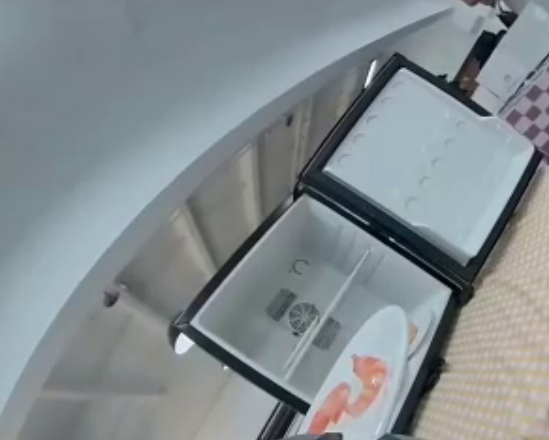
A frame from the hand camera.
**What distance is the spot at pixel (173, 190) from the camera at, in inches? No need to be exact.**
Its depth is about 70 inches.

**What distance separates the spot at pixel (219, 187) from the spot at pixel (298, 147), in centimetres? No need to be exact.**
Close to 161 centimetres.

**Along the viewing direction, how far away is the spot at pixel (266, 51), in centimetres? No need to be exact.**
259 centimetres or so.

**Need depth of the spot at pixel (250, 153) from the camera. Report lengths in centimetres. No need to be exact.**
Somewhere near 441 centimetres.

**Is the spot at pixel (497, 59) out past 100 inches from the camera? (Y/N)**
N

